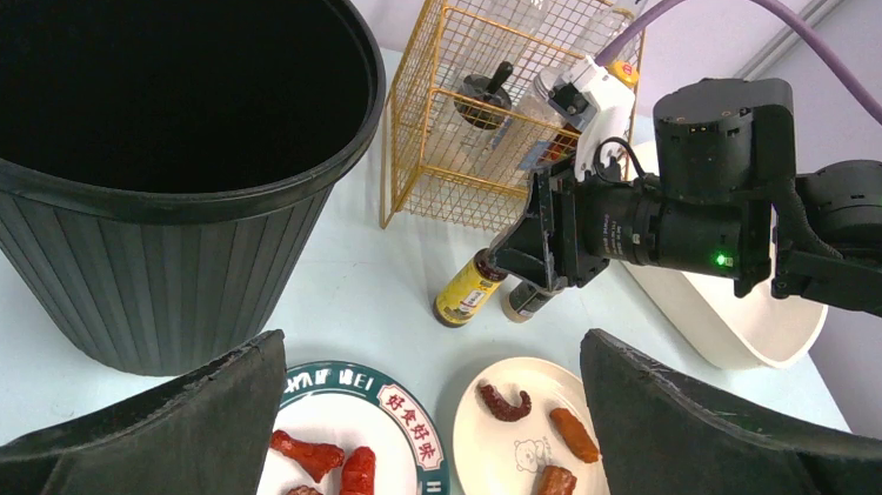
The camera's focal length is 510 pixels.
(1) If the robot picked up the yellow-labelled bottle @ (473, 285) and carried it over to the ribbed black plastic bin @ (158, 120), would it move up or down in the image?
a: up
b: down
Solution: a: up
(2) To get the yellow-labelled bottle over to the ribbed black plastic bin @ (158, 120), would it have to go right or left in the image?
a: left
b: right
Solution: a: left
